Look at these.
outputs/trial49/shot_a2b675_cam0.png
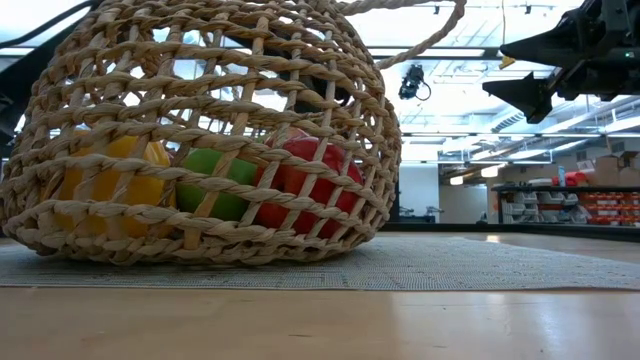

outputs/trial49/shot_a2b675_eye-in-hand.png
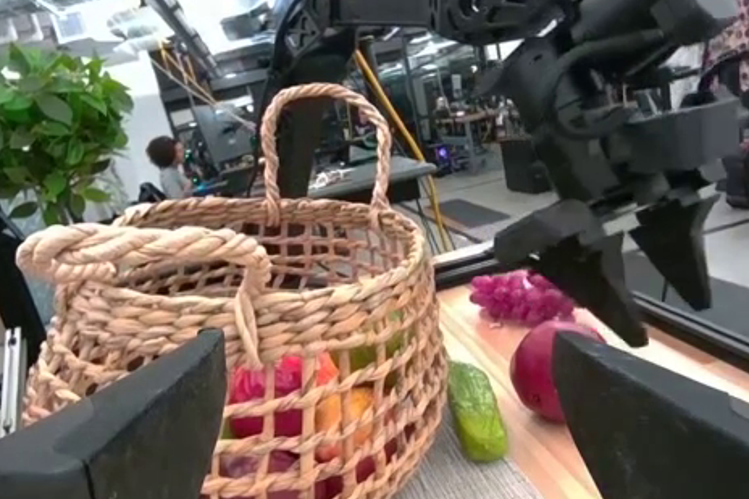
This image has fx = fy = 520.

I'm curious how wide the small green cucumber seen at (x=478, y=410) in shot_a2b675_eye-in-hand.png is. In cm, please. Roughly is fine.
3 cm

